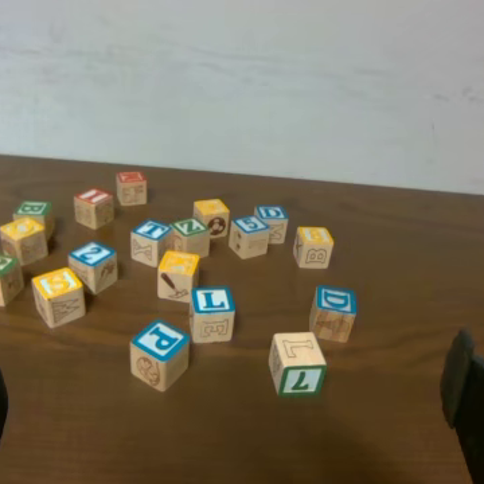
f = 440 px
**Which of the blue-edged cube at (211, 308) and the yellow-faced cube at (58, 288) is the more distant one from the gripper's fingertips?**
the yellow-faced cube

**If the gripper were moved to the right, would it end up farther from the block at (160, 343)? Answer yes or no.**
yes

